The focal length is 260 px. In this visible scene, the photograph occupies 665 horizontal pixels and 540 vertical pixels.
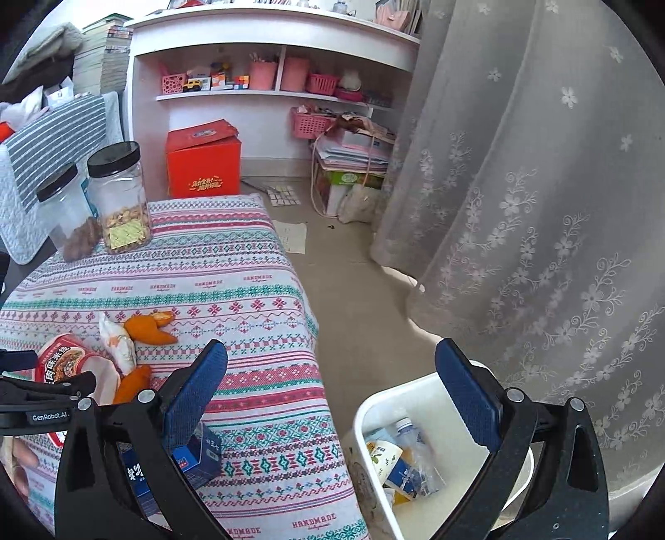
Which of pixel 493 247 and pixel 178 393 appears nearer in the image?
pixel 178 393

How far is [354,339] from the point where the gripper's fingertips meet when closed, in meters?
0.516

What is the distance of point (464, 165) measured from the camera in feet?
1.742

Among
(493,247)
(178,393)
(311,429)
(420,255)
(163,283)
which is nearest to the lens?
(178,393)

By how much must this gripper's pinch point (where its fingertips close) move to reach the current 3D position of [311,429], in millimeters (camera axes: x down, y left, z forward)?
(120, 23, 89)

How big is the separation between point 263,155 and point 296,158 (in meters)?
0.160

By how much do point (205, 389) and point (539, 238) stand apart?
1.753 feet

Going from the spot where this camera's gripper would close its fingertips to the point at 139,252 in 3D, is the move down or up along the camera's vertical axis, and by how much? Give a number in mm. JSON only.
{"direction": "up", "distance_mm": 67}

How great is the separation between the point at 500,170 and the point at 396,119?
26.89 inches

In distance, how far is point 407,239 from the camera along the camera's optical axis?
2.324 ft

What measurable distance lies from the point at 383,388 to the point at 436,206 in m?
0.474

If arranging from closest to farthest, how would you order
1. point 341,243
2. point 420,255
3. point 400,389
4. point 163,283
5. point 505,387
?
point 400,389 → point 163,283 → point 505,387 → point 420,255 → point 341,243

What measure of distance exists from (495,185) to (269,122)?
3.281 feet

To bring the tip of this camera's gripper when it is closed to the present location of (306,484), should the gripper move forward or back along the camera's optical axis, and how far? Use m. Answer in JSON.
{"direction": "forward", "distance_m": 0.045}

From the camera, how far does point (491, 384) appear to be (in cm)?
6.9

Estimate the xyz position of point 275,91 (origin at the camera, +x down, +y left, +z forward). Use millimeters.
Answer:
(-675, 217, 769)

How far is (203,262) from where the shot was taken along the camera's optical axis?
1.136 feet

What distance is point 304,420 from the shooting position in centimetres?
22.3

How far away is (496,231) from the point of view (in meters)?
0.409

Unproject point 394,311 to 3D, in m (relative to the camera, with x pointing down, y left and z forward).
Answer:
(0.114, -0.174, 0.712)

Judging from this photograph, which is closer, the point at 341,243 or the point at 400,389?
the point at 400,389

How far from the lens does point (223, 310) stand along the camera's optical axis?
0.299m

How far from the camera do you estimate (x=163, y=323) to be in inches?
10.08

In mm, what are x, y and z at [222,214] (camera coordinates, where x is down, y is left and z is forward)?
(-108, 209, 443)

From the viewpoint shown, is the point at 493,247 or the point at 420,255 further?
the point at 420,255

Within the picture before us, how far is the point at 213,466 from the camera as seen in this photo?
0.499 ft

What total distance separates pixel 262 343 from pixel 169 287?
16.0cm
